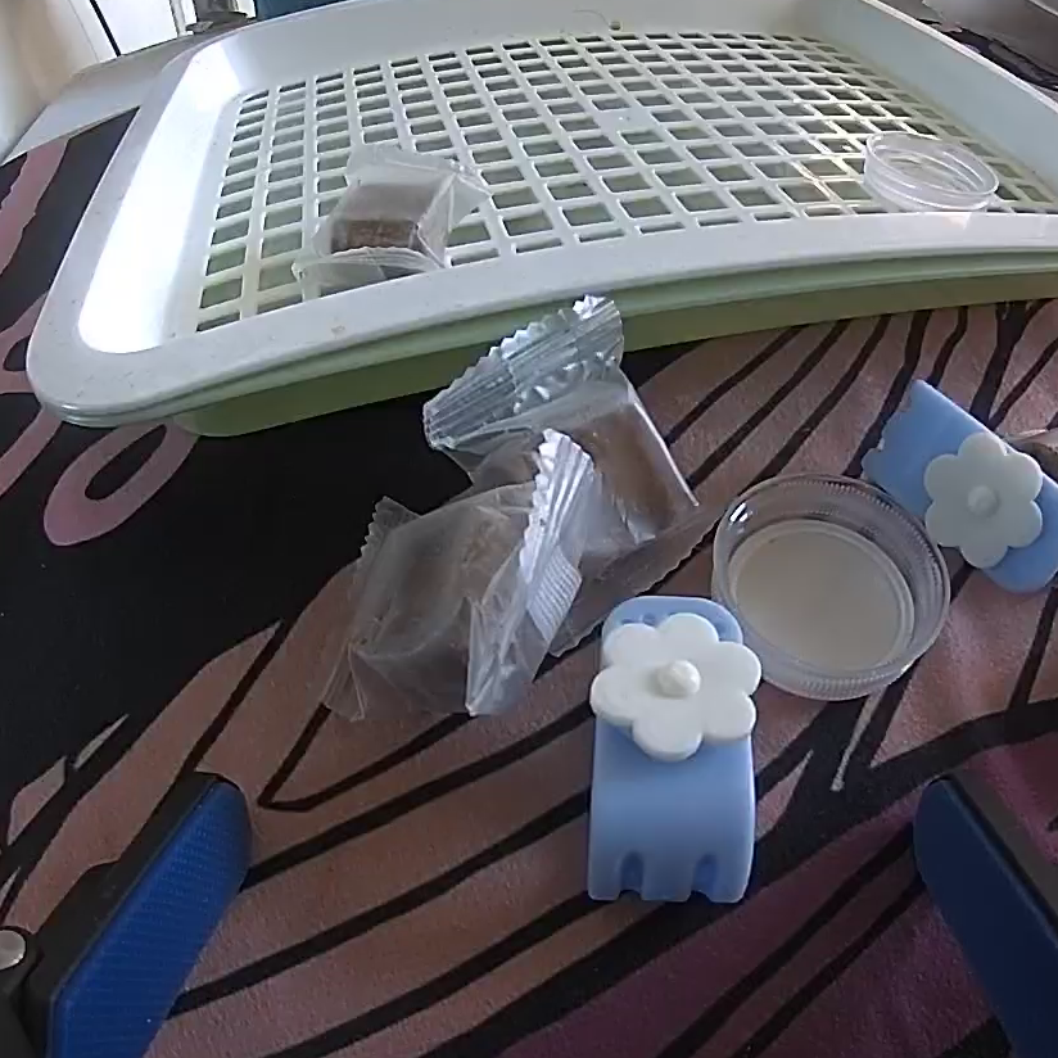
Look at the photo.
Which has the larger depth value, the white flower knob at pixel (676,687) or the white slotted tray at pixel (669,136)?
the white slotted tray

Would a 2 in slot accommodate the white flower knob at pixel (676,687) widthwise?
yes

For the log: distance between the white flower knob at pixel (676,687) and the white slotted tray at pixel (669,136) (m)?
0.195 m

